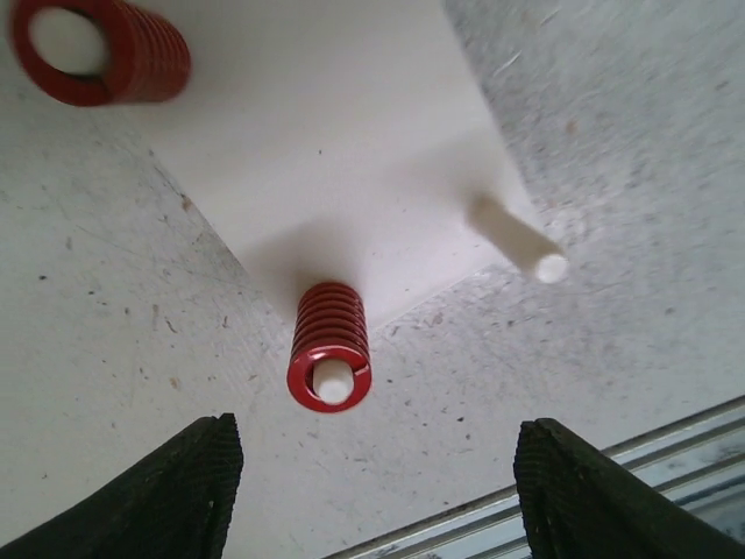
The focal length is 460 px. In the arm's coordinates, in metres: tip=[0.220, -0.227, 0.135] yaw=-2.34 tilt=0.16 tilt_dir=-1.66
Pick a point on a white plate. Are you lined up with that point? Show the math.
White plate: at (349, 117)
Spot straight below the gripper: (353, 275)
Gap right in the picture ≈ 0.001 m
Gap up in the picture ≈ 0.066 m
Picture right, in the arm's axes = (cos(yaw), sin(yaw)) = (cos(-2.34), sin(-2.34)) = (-0.696, -0.718)
Picture up, in the arm's axes = (-sin(yaw), cos(yaw)) = (0.718, -0.696)
Move = gap right × picture right + gap up × picture up = 0.001 × (-0.696, -0.718) + 0.066 × (0.718, -0.696) = (0.047, -0.047) m
New position = tip + move = (0.220, -0.227) + (0.047, -0.047) = (0.267, -0.274) m
Distance to move = √(0.047² + (-0.047)²) = 0.066 m
Lined up (within 0.02 m)? 0.066 ≥ 0.02, so no
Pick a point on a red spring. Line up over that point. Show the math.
Red spring: at (330, 320)
Spot straight below the gripper: (353, 275)
Gap right in the picture ≈ -0.011 m
Gap up in the picture ≈ -0.005 m
Picture right, in the arm's axes = (cos(yaw), sin(yaw)) = (cos(-2.34), sin(-2.34)) = (-0.696, -0.718)
Picture up, in the arm's axes = (-sin(yaw), cos(yaw)) = (0.718, -0.696)
Move = gap right × picture right + gap up × picture up = -0.011 × (-0.696, -0.718) + (-0.005) × (0.718, -0.696) = (0.004, 0.011) m
New position = tip + move = (0.220, -0.227) + (0.004, 0.011) = (0.224, -0.216) m
Distance to move = √(0.004² + 0.011²) = 0.012 m
Lined up before the move (within 0.02 m)? 0.012 < 0.02, so yes
